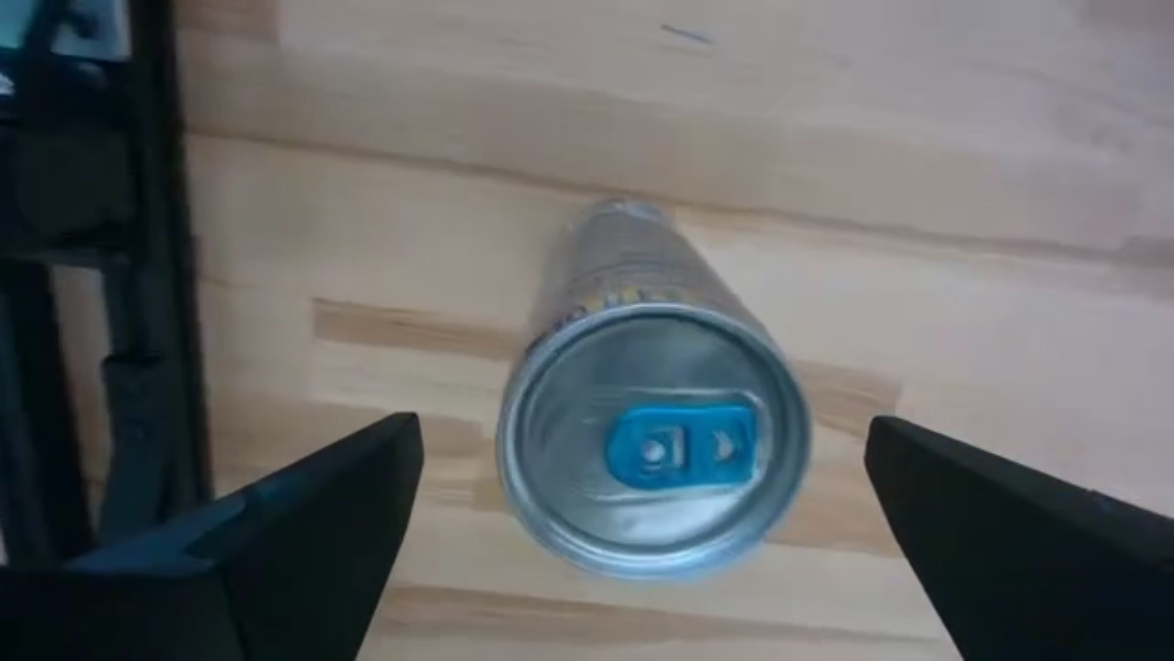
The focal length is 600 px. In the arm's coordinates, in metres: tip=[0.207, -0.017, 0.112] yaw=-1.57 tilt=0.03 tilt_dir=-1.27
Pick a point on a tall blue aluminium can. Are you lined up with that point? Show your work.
Tall blue aluminium can: at (653, 441)
Going straight down, the gripper lands at: (647, 441)
Gap right in the image ≈ 0.000 m
Gap up in the image ≈ 0.005 m
Image right, in the arm's axes = (cos(yaw), sin(yaw)) = (cos(-1.57), sin(-1.57)) = (0.001, -1.000)
Image up, in the arm's axes = (-sin(yaw), cos(yaw)) = (1.000, 0.001)
Move = gap right · image right + gap up · image up = 0.000 · (0.001, -1.000) + 0.005 · (1.000, 0.001) = (0.005, 0.000) m
Target = tip + move = (0.207, -0.017) + (0.005, 0.000) = (0.212, -0.017) m
Length of the move = √(0.005² + 0.000²) = 0.005 m
Lined up (within 0.02 m)? 0.005 < 0.02, so yes
